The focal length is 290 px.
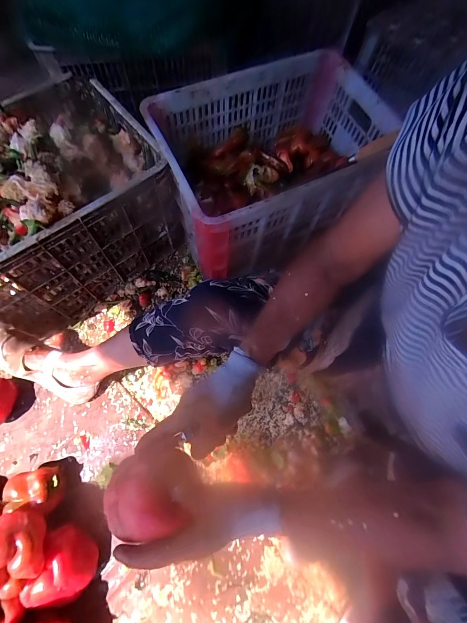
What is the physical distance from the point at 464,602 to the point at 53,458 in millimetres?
715

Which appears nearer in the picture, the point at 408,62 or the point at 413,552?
the point at 413,552

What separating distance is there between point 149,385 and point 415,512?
1.868ft

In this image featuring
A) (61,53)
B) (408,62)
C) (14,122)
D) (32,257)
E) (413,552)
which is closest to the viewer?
(413,552)

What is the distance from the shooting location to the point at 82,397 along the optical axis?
0.643 m

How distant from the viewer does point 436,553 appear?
27.7 cm

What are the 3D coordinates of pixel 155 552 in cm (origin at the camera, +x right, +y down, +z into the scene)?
(-7.7, 23.8, 28.3)

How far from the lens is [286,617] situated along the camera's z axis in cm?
55.5

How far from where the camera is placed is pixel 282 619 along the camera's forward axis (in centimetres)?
55.3

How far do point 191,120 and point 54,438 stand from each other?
2.671 ft

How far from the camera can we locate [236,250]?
671 mm

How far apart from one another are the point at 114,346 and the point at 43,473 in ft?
0.950

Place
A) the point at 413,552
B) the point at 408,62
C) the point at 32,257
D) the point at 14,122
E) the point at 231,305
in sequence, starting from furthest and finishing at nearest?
the point at 408,62 > the point at 14,122 > the point at 32,257 > the point at 231,305 > the point at 413,552

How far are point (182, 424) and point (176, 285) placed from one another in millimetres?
519

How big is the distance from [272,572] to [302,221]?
2.456 feet

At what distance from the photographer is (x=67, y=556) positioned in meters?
0.514

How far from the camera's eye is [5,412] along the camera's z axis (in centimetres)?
61.9

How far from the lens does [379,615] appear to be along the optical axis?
0.346 meters

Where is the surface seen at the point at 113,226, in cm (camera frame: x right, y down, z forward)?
(-25.5, -18.1, 61.1)

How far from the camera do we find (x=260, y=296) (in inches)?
17.28

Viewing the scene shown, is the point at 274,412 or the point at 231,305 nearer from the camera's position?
the point at 231,305

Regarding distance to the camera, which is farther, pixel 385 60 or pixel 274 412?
pixel 385 60

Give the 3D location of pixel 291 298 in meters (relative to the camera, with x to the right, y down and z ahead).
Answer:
(0.078, -0.017, 0.385)
